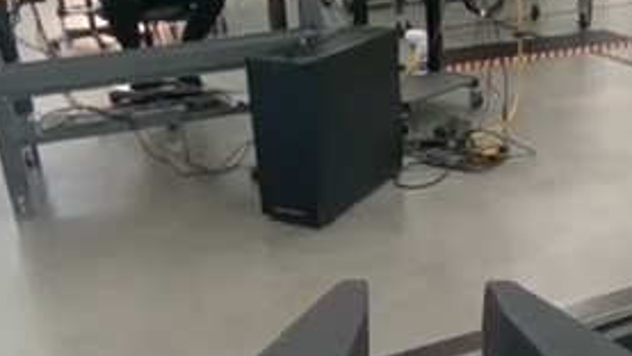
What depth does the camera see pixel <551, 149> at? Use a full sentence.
The distance between the lens and pixel <551, 149> is 3.03 meters.
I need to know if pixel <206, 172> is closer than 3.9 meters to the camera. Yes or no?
Yes.
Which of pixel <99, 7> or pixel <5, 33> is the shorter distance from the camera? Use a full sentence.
Of pixel <99, 7> and pixel <5, 33>, nearest the camera position is pixel <5, 33>.
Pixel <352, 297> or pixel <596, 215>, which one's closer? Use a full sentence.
Out of pixel <596, 215> and pixel <352, 297>, closest to the camera is pixel <352, 297>.
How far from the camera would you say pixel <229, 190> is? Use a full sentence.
The depth at pixel <229, 190> is 2.89 meters.
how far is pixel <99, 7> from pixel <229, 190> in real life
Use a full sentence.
Between pixel <229, 190> and pixel <99, 7>, the distance is 0.87 meters.
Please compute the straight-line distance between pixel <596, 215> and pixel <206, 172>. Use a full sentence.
The distance of pixel <596, 215> from pixel <206, 172> is about 1.55 meters.
